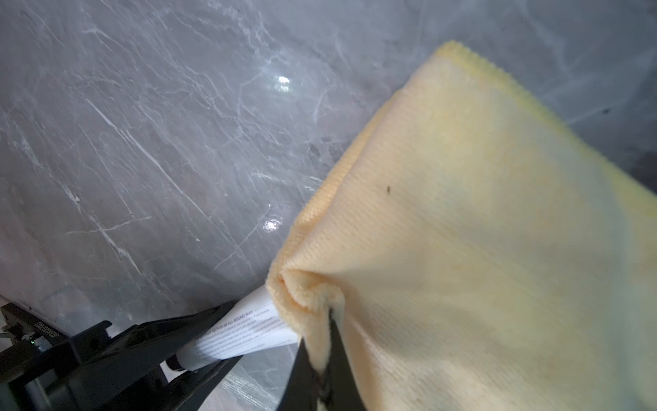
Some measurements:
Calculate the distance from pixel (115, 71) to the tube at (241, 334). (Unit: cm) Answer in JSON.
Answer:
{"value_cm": 18.0}
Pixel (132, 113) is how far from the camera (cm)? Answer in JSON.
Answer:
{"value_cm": 16.0}
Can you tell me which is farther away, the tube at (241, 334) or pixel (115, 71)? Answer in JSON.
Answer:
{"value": "pixel (115, 71)"}
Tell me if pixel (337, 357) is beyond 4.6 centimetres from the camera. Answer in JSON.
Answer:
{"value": true}
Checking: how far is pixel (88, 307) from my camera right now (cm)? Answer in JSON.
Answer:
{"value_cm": 26.0}
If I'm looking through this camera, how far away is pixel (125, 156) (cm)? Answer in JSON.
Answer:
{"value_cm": 17.3}
